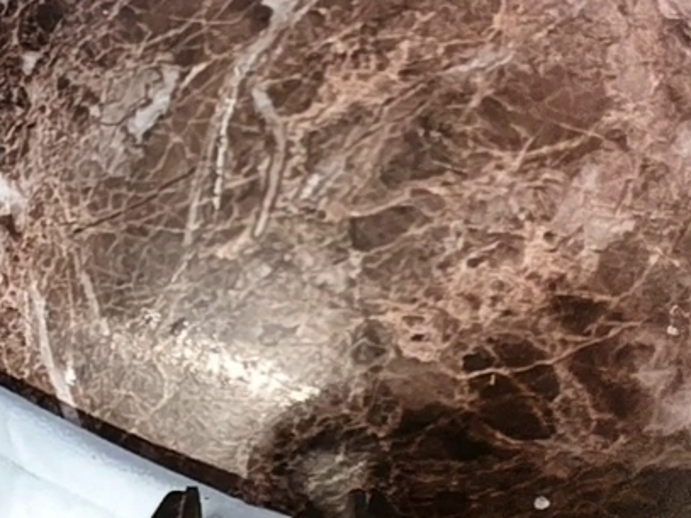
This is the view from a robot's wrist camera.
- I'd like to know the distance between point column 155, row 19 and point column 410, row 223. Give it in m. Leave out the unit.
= 0.063
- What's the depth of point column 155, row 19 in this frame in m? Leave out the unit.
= 0.102
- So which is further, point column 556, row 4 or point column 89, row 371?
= point column 89, row 371
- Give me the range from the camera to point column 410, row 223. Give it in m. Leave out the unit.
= 0.094
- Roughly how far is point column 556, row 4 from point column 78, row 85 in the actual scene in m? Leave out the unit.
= 0.093
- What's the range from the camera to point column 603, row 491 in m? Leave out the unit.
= 0.089
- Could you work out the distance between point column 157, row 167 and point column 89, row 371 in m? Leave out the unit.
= 0.047
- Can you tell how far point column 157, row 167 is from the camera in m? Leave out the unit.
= 0.105
